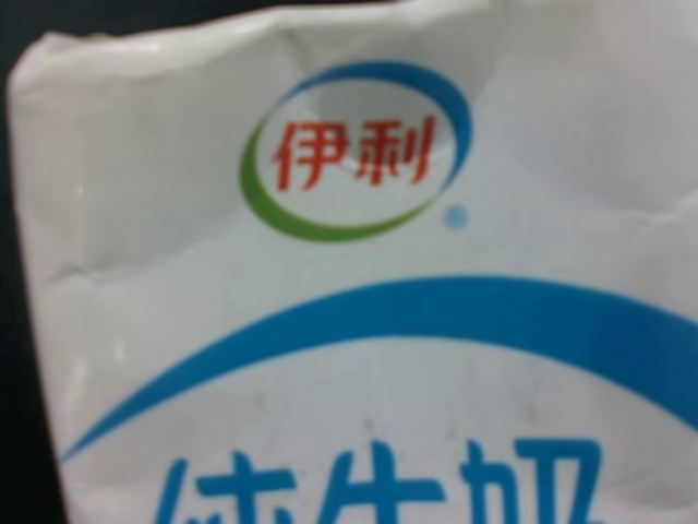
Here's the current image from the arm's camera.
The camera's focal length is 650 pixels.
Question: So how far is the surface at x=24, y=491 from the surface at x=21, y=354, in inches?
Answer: 2.7

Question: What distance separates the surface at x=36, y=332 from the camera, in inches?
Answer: 13.8

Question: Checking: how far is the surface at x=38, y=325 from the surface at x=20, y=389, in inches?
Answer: 1.3

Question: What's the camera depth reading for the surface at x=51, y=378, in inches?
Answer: 13.5

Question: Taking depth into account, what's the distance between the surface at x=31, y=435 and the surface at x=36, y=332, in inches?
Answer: 2.1

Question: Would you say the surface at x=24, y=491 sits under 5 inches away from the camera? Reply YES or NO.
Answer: NO

